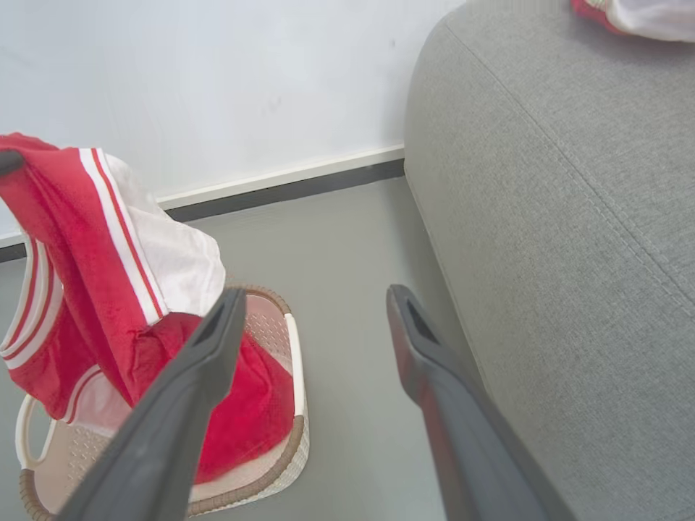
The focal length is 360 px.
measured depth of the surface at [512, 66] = 0.332 meters.
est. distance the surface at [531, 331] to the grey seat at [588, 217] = 0.088 meters.
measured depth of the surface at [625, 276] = 0.208 meters.
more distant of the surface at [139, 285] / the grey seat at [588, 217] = The grey seat at [588, 217].
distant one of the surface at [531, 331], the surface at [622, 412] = The surface at [531, 331].
